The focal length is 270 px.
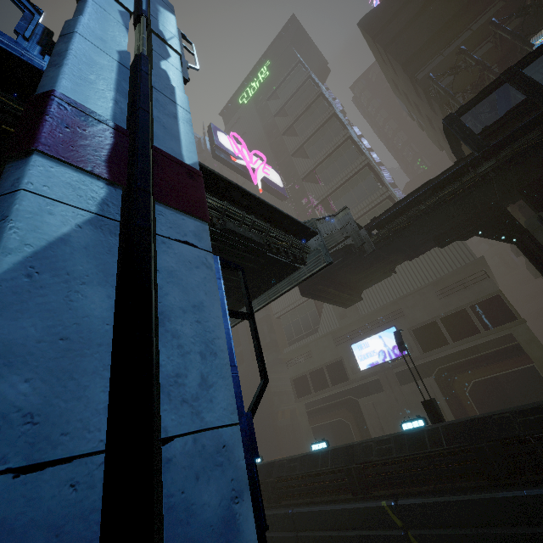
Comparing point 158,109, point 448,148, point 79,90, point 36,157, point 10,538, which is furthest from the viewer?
point 448,148

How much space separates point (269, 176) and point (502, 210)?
32131 millimetres

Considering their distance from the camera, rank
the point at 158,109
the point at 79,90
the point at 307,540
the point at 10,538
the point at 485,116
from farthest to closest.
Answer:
1. the point at 485,116
2. the point at 307,540
3. the point at 158,109
4. the point at 79,90
5. the point at 10,538

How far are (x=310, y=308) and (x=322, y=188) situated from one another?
1693 cm

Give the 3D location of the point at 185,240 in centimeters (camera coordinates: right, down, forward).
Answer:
(-105, -38, 331)

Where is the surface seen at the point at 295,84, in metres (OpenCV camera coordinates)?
(4.33, -33.48, 48.59)

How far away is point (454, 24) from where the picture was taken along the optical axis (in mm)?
26938

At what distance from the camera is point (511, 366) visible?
68.8ft

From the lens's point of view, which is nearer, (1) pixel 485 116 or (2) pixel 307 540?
(2) pixel 307 540

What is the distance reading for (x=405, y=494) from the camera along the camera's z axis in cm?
1163

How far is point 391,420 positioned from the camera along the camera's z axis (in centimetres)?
2573

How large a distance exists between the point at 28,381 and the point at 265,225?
6.81 m

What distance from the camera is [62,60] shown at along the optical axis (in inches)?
137

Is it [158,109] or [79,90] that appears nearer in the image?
[79,90]

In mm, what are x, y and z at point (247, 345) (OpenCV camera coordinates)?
(-3757, 11536, 42188)

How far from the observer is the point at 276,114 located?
167 ft

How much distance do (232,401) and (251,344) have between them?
41982 millimetres

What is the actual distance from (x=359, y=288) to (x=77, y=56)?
19688mm

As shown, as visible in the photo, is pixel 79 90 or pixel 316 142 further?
pixel 316 142

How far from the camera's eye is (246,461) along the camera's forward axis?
272 cm

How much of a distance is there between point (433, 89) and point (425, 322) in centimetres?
2214

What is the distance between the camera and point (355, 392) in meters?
28.8

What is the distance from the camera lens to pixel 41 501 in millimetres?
1463
